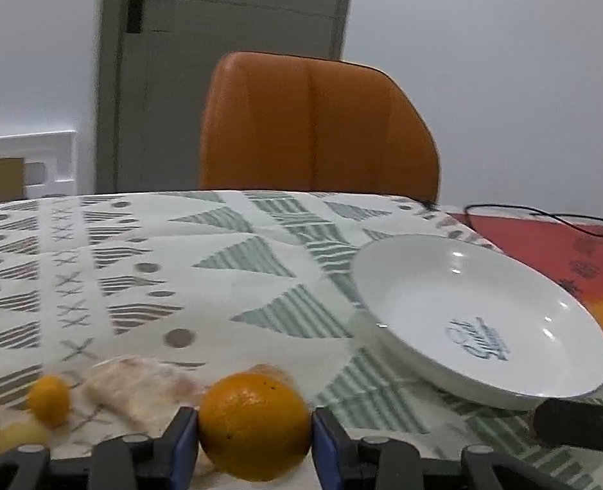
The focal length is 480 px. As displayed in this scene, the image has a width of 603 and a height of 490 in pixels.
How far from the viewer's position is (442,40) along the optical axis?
125.9 cm

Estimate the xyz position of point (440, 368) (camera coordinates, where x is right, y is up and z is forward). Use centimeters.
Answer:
(7.7, -6.6, 24.8)

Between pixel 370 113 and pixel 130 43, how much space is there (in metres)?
1.01

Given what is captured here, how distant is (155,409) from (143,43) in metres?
1.54

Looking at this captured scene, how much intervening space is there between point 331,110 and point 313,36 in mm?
1002

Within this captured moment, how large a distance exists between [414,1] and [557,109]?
64.6cm

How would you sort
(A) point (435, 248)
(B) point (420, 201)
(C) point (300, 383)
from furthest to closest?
1. (B) point (420, 201)
2. (A) point (435, 248)
3. (C) point (300, 383)

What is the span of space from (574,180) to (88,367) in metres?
1.00

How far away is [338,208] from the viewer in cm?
54.5

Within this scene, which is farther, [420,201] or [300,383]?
[420,201]

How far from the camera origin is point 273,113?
776 millimetres

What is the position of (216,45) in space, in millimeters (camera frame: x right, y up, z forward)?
(-286, 712, 1573)

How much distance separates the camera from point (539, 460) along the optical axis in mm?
236

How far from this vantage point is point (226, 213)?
18.47 inches

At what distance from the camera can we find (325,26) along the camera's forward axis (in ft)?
5.56

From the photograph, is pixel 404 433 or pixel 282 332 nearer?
pixel 404 433

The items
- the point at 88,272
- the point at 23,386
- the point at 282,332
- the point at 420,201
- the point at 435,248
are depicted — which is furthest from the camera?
the point at 420,201

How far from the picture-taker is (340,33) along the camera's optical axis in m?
1.73

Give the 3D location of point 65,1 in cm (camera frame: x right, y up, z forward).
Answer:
(-74.5, 83.5, 129.5)

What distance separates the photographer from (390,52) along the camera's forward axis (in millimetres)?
1491

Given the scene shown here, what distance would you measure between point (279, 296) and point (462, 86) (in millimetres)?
1095

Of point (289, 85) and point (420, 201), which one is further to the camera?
point (289, 85)

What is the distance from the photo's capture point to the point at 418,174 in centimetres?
88.5
